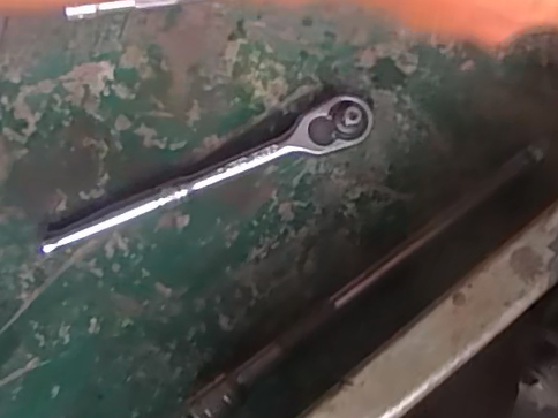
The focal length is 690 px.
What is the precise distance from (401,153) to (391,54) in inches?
2.46

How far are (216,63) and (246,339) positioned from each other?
0.16 metres

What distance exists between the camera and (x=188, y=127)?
1.321 ft

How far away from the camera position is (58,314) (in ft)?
1.21

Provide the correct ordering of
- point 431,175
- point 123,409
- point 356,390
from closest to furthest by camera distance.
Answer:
1. point 356,390
2. point 123,409
3. point 431,175

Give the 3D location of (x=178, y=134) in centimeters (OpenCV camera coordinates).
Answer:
(-5.9, -4.4, 40.0)

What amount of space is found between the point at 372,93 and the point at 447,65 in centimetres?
5.0

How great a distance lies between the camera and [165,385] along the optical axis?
1.196 ft

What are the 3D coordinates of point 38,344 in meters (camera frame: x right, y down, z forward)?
(-0.128, 0.072, 0.365)

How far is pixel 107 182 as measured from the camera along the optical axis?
389 millimetres

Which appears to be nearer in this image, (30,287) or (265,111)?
(30,287)

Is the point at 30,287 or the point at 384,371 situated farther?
the point at 30,287

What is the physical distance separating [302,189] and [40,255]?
150 mm

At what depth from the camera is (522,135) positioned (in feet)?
1.35

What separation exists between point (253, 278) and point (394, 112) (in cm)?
13.1

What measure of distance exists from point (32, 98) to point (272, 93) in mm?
140

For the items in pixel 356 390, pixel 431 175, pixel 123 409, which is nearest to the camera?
pixel 356 390

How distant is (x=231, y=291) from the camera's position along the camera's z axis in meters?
0.38

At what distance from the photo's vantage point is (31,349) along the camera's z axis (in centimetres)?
36.4

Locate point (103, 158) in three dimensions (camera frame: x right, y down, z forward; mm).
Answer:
(-101, -29, 393)

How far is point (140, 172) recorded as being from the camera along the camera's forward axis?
39.2 centimetres

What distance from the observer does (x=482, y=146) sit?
0.41 meters

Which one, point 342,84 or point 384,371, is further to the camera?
point 342,84
